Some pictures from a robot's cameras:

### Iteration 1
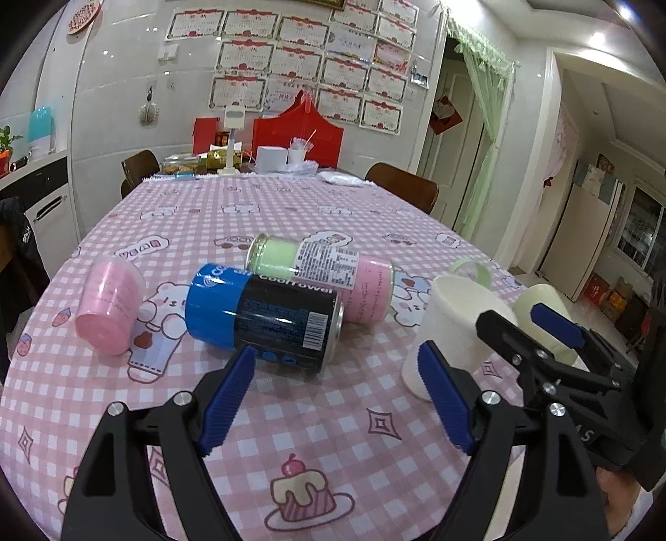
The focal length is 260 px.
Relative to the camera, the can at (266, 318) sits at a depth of 16 cm.
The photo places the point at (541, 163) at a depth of 147 cm.
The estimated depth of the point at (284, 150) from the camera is 84 cm.
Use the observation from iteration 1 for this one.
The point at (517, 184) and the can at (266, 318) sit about 232 cm from each other.

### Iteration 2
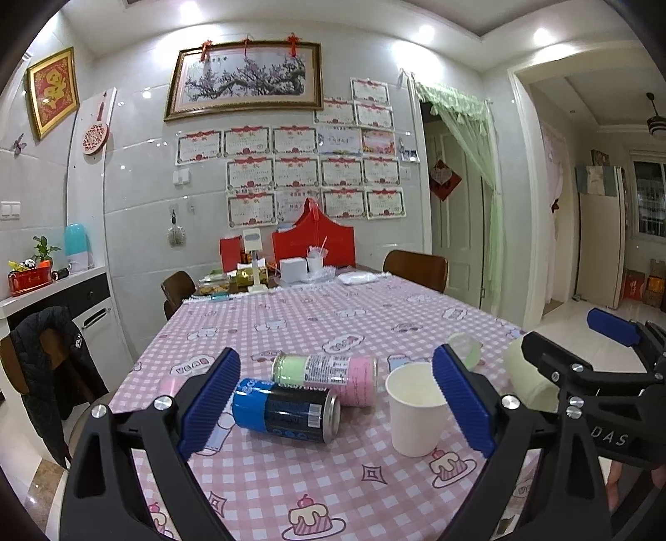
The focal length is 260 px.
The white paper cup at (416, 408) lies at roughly 19 cm from the camera.
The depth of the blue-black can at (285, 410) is 24 cm.
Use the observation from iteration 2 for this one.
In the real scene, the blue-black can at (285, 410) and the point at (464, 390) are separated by 21 cm, point to point.
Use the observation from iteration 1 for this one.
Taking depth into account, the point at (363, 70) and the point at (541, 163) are 165 cm apart.
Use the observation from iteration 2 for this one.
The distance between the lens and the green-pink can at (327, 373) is 30 cm.
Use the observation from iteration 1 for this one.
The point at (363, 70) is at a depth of 107 cm.
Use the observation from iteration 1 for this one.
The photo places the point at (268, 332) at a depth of 16 cm.
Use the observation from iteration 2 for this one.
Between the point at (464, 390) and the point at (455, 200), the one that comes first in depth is the point at (464, 390).
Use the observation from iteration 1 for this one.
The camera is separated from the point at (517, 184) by 166 cm.
